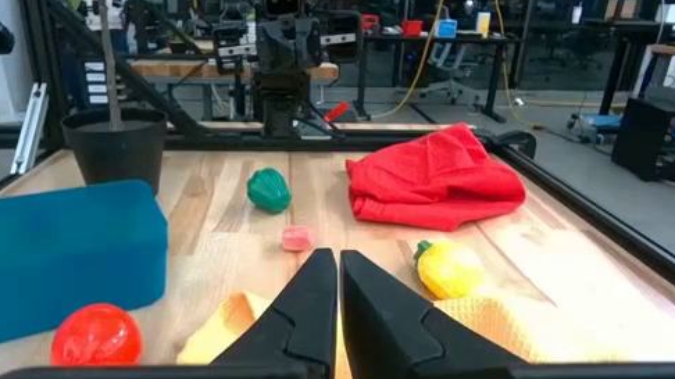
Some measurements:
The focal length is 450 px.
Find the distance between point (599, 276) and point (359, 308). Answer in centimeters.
43.6
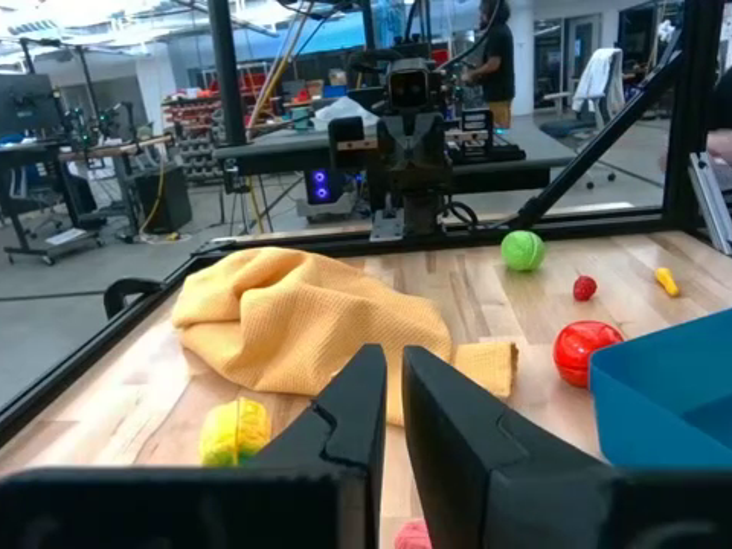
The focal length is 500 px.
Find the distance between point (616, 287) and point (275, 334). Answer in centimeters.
39.1
